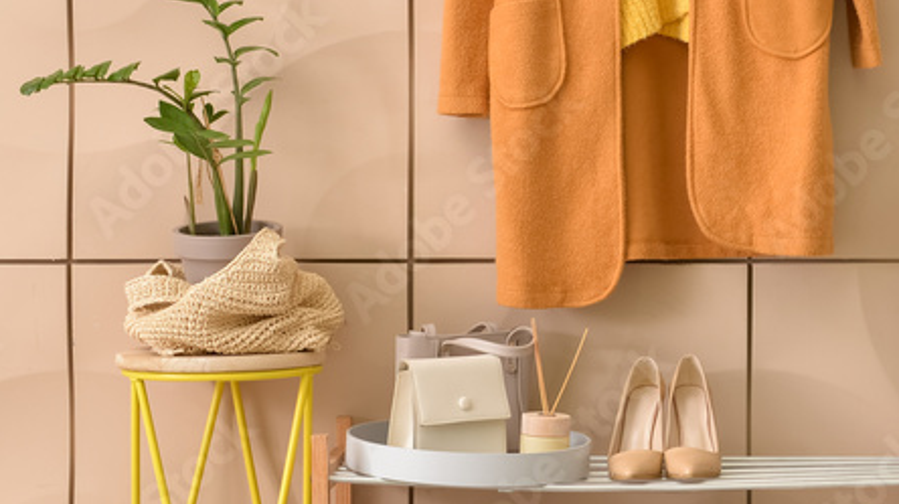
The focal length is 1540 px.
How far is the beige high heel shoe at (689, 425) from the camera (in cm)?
259.4
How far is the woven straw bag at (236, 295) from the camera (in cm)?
236.3
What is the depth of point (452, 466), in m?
2.350
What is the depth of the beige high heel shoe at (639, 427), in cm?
258.2
